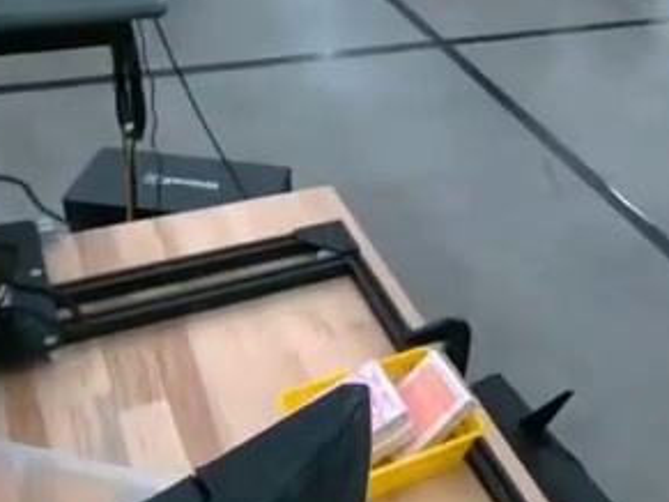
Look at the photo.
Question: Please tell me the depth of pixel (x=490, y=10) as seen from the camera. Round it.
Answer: It's about 3.8 m away.

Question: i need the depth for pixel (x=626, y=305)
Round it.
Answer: Depth: 2.1 m.

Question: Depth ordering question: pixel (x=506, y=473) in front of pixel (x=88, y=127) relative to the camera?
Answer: Yes.

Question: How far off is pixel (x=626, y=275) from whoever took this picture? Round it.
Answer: The depth is 2.2 m.

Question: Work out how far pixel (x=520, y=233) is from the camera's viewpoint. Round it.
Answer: I'd estimate 2.4 m.

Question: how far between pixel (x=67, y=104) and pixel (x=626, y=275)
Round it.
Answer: Close to 2.0 m.

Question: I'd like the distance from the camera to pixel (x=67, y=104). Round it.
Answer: 2.9 m from the camera.

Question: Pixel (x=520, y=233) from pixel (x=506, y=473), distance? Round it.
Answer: Roughly 1.8 m in a straight line.

